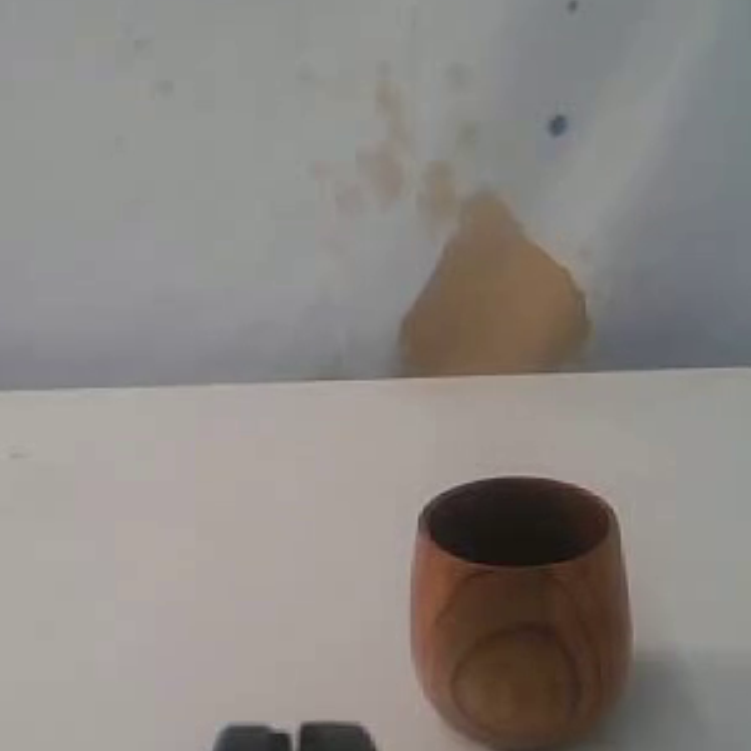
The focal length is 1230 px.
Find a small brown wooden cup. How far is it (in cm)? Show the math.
Pixel: (521, 609)
Edges: (411, 615), (629, 615)
Span in pixels = 629 - 411 = 218 px
Physical span ≈ 7.1 cm
Depth = focal length · physical span / span in pixels = 1230 · 7.1 / 218 = 40.1 cm
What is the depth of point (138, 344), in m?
0.80
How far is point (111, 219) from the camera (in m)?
0.77
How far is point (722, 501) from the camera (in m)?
0.58
